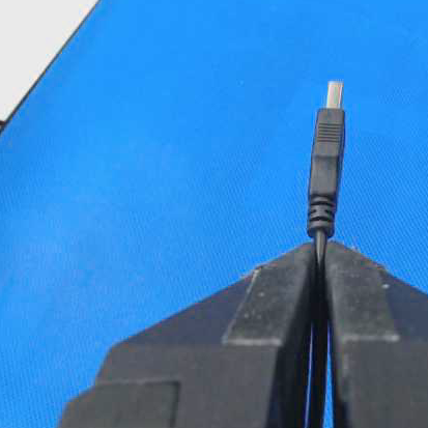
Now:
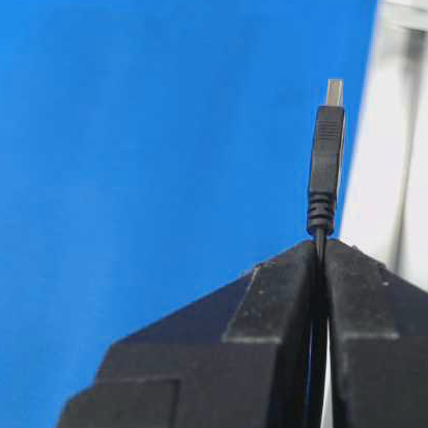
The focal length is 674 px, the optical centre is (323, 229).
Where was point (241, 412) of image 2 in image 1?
on the gripper
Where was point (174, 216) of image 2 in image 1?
out of view
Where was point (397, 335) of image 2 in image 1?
on the gripper
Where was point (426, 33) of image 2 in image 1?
out of view
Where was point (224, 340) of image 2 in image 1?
on the gripper
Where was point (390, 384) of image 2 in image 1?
on the gripper
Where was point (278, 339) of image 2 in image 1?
on the gripper
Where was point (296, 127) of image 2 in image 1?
out of view
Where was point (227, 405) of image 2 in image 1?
on the gripper
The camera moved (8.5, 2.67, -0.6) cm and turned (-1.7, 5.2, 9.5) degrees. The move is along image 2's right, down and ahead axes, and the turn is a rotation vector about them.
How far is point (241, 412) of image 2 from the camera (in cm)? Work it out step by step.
Match in image 1: it moves with the camera, so can't triangulate
Depth by eye ≈ 7.8 cm
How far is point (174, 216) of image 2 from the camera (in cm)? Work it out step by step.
Match in image 1: out of view, so can't triangulate
Depth by eye ≈ 22.8 cm
